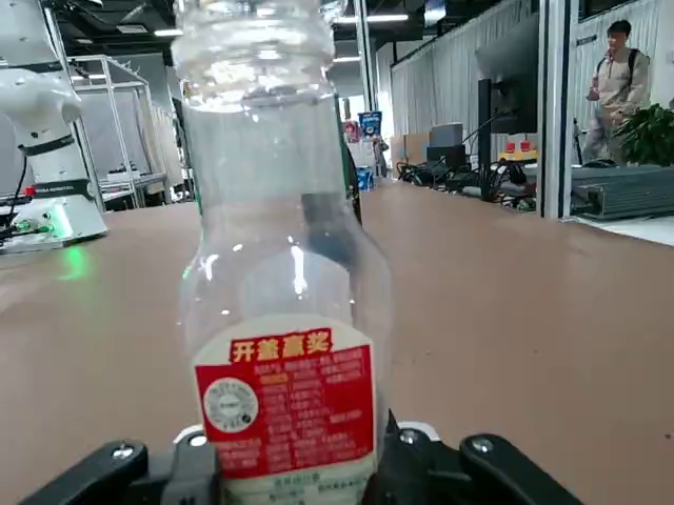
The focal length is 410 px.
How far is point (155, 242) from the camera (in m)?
0.900
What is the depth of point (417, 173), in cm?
143.4
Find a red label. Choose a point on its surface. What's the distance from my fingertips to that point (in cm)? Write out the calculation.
Where the fingertips would meet: at (316, 397), depth ≈ 15.6 cm
Red label: at (286, 409), depth ≈ 9.5 cm
Ahead = object depth - fingertip depth = 9.5 - 15.6 = -6.1 cm
Right of the fingertips ≈ -0.3 cm
Down from the fingertips ≈ -1.8 cm
Distance = √(ahead² + right² + down²) = √((-6.1)² + (-0.3)² + (-1.8)²) = 6.4 cm
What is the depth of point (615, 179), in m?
0.746
